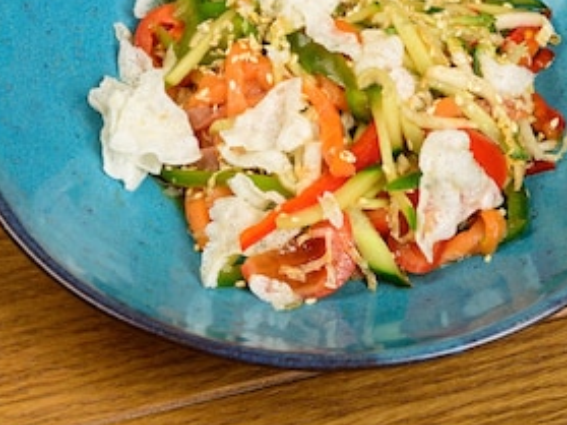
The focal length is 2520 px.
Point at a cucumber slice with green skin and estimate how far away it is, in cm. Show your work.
Location: (374, 249)
Edges: (348, 210), (399, 285)
Span in the image = √((399 - 348)² + (285 - 210)²) = 91 px
True span ≈ 2.9 cm
Depth = focal length · true span / span in the image = 2520 · 2.9 / 91 = 80.3 cm
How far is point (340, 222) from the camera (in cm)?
82.2
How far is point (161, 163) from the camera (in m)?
0.848
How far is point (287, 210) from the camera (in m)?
0.827
